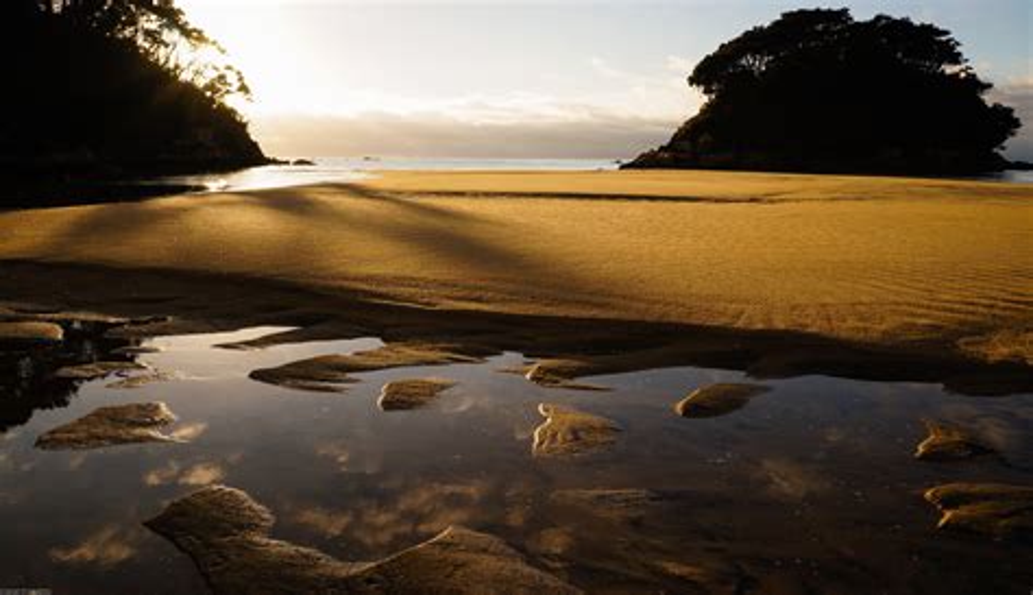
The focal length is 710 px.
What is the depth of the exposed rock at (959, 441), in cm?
327.7
